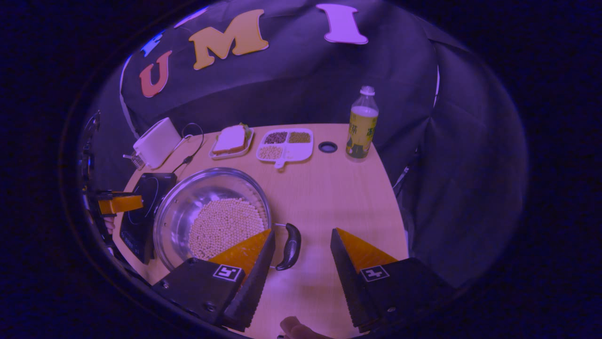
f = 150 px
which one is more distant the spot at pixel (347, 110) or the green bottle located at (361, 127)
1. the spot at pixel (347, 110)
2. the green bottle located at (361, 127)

1

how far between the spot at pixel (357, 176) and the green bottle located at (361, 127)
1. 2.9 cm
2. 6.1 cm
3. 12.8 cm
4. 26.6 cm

3

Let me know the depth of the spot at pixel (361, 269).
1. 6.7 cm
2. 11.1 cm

1

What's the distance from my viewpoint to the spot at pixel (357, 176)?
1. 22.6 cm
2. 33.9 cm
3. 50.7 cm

2

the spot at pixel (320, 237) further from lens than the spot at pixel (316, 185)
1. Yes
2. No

2

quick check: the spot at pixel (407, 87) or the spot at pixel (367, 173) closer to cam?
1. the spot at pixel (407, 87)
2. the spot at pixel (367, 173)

2

